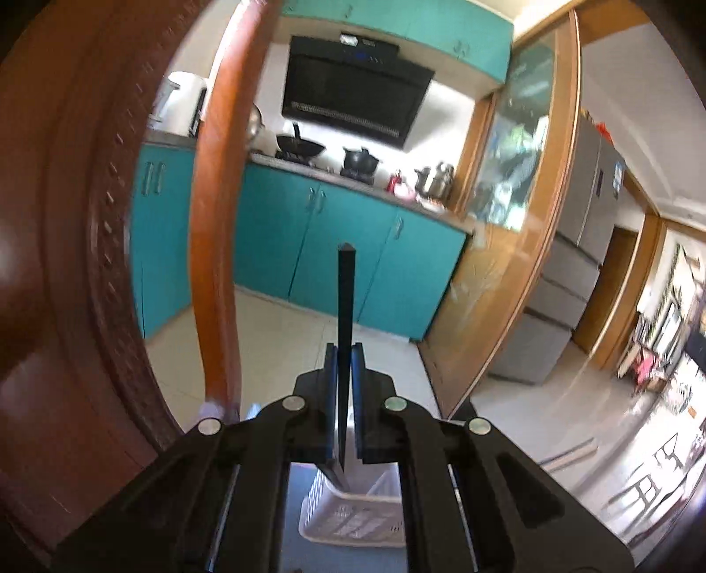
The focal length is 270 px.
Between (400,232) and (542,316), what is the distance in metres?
1.071

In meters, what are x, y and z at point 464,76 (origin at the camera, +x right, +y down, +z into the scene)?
(0.819, -1.395, 1.265)

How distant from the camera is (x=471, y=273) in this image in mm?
1297

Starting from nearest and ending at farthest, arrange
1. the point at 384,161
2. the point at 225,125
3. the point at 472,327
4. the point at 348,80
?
the point at 225,125, the point at 472,327, the point at 348,80, the point at 384,161

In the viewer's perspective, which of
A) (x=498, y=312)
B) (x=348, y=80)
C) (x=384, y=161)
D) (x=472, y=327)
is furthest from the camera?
(x=384, y=161)

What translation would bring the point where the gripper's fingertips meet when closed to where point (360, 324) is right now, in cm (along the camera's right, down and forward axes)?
(11.3, 19.6, 147.4)

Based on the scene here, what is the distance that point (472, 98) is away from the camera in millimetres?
1534

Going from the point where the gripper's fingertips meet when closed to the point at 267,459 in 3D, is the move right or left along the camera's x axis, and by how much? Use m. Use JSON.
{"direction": "left", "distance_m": 0.018}

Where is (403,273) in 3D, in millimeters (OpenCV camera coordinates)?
(343, -64, 1478)

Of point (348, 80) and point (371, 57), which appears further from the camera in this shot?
point (348, 80)

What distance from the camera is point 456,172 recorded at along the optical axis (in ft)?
5.649

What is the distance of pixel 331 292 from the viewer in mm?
1542

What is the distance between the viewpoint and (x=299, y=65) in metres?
1.290

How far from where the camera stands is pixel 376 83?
1.324 metres

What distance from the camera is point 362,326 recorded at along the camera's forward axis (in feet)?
5.280

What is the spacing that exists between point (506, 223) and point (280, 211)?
1.147 metres

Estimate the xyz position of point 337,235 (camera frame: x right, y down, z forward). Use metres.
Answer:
(-0.021, -0.267, 1.421)

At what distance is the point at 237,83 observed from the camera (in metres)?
0.148

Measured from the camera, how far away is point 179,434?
15.0 centimetres

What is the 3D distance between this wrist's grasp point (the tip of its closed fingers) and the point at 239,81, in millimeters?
202

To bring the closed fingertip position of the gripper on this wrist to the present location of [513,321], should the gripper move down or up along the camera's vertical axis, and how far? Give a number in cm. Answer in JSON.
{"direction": "down", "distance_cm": 10.4}

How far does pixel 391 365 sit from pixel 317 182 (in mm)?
1034

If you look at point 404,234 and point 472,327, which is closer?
point 472,327

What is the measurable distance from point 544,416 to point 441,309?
106.7 centimetres

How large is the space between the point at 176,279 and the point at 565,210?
6.731 ft

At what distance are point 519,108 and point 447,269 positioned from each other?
42.50 inches
